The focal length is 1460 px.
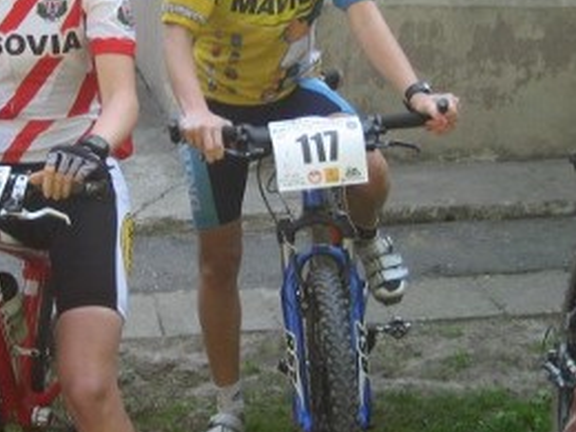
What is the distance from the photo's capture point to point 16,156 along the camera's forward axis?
3726mm

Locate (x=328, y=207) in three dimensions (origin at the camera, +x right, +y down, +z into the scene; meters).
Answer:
(0.11, -0.02, 3.96)

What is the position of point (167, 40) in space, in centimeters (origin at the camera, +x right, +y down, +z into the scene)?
(-35, -50, 414)

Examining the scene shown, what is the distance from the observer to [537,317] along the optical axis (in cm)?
597

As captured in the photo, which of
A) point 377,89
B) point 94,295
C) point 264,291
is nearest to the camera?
point 94,295

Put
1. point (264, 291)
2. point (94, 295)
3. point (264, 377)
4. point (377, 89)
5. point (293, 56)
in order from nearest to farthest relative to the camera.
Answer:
1. point (94, 295)
2. point (293, 56)
3. point (264, 377)
4. point (264, 291)
5. point (377, 89)

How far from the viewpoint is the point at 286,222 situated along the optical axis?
13.1ft

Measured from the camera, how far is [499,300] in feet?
20.1

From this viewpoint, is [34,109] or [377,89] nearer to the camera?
[34,109]

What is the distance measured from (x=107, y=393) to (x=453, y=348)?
2415 millimetres

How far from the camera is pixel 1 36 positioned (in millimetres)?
3655

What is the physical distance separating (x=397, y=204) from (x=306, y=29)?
287cm

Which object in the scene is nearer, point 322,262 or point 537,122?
point 322,262

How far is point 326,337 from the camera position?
3729 millimetres

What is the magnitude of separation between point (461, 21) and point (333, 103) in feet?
11.3

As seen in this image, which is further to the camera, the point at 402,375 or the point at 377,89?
the point at 377,89

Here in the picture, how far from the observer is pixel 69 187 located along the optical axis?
3176 millimetres

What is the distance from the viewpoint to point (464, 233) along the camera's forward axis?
6969 millimetres

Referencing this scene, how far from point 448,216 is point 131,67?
3677 mm

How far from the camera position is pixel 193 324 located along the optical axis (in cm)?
582

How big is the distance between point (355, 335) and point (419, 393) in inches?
55.9

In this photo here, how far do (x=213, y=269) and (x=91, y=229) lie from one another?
92 centimetres

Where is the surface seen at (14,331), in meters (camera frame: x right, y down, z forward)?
(-0.70, 0.29, 3.70)
